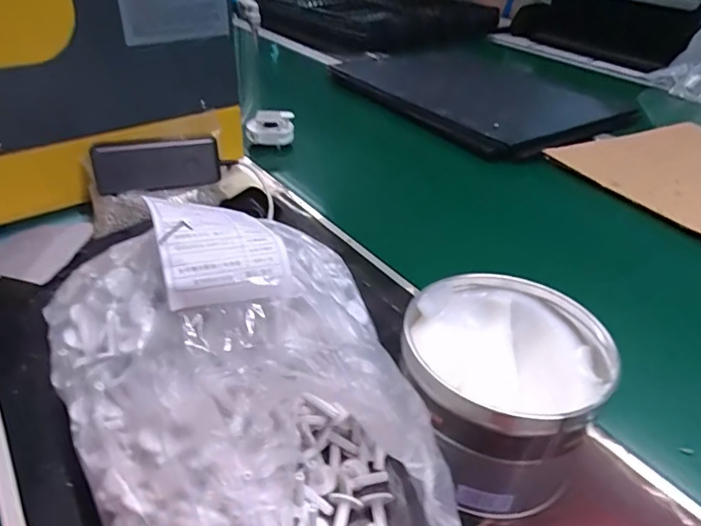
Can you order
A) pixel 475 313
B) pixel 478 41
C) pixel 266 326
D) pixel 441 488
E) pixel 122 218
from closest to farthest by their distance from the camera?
1. pixel 441 488
2. pixel 266 326
3. pixel 475 313
4. pixel 122 218
5. pixel 478 41

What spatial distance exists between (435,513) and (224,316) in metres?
0.16

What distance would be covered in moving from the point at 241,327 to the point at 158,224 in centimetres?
7.8

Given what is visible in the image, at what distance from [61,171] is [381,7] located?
147.1 centimetres

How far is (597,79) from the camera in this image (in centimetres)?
139.8

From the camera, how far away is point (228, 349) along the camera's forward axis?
0.980 feet

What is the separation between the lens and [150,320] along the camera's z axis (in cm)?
31.0

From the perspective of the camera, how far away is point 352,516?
32.6cm

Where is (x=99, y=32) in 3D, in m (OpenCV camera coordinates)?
(-0.301, -0.275, 0.610)

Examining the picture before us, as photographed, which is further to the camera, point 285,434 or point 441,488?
point 285,434

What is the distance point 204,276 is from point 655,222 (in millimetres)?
623

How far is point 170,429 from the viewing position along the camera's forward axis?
0.991 ft

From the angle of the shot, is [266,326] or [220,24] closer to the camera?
[266,326]

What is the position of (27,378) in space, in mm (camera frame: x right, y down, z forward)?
(-258, 93, 398)

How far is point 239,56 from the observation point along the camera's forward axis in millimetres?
679

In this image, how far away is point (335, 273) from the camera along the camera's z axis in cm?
39.3

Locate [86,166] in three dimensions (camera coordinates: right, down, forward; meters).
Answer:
(-0.297, -0.108, 0.567)

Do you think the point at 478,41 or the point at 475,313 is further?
the point at 478,41

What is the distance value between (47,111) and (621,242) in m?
0.94

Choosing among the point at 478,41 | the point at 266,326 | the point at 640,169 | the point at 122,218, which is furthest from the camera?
the point at 478,41

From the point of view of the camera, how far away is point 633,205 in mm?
707

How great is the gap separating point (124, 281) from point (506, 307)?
0.27m

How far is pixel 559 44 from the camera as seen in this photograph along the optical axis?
1459 millimetres
